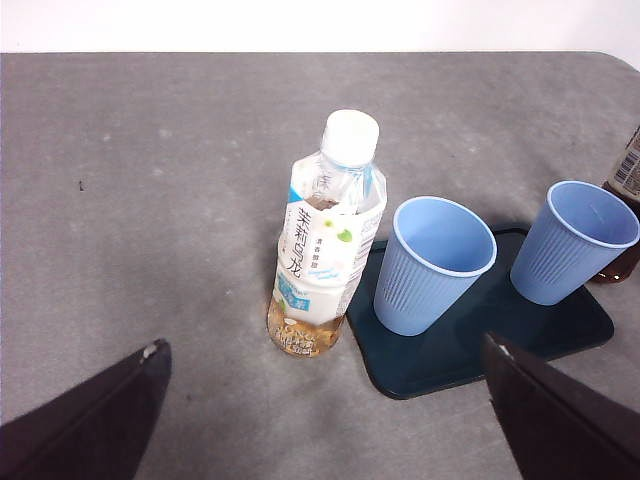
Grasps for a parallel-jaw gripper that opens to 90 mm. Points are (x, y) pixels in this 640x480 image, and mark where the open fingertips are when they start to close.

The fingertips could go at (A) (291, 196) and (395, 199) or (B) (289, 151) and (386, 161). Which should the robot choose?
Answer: B

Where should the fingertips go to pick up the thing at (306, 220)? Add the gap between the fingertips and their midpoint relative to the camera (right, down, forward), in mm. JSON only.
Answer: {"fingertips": [[274, 158], [411, 179]], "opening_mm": 83, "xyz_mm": [10, -43, 268]}

